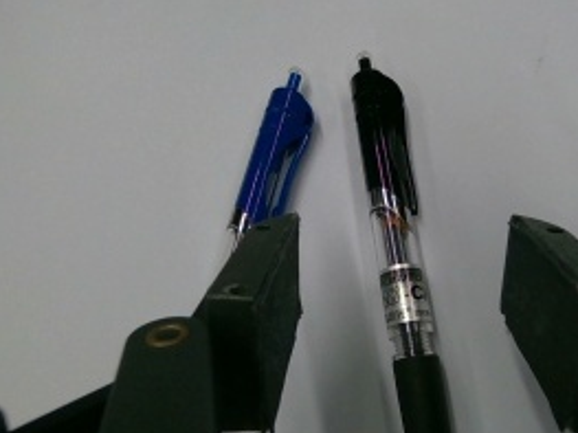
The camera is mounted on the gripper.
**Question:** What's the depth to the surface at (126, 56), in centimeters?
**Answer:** Estimated at 18.2 centimeters.

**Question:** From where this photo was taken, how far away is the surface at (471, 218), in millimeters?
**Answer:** Approximately 136 millimeters.

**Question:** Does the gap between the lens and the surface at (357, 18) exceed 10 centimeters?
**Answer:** yes

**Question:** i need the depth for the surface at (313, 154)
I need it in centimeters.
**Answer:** That's 15.3 centimeters.

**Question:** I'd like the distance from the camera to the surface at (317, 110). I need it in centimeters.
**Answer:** I'd say 16.0 centimeters.

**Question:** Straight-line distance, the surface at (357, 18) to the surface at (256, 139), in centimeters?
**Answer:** ~6.1 centimeters

